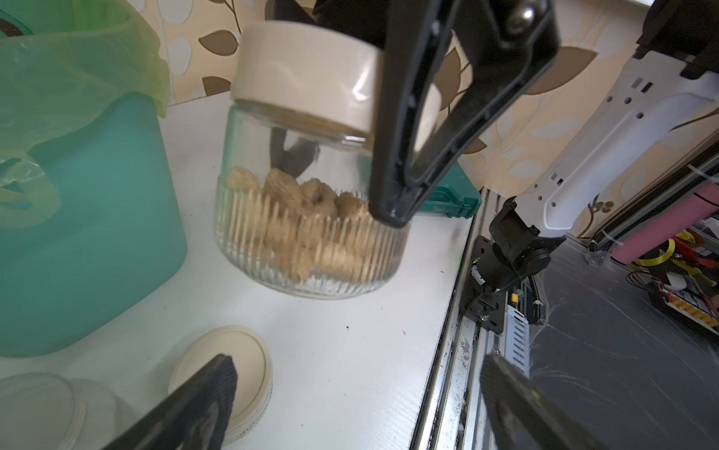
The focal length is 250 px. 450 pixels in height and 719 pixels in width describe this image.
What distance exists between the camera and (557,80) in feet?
1.697

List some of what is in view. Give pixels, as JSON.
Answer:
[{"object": "short ribbed glass jar", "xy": [307, 233]}]

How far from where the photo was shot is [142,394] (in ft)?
0.806

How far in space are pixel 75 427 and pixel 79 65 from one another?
192 millimetres

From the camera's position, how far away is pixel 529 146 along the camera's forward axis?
602 mm

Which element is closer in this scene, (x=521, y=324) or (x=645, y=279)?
(x=521, y=324)

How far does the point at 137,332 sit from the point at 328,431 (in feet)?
0.762

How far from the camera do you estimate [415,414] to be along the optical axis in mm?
296

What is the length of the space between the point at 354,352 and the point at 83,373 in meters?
0.276

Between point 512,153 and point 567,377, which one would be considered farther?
point 512,153

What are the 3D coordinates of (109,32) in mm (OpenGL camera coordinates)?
(-153, 110, -153)

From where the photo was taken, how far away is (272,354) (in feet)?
0.974

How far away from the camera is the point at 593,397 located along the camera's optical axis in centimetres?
36.6

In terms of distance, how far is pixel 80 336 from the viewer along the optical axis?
25.7cm

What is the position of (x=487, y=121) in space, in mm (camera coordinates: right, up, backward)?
(46, 34, -89)

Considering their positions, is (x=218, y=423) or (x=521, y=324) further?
(x=521, y=324)

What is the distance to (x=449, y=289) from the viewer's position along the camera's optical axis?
0.432 metres

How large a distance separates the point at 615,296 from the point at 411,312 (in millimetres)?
485
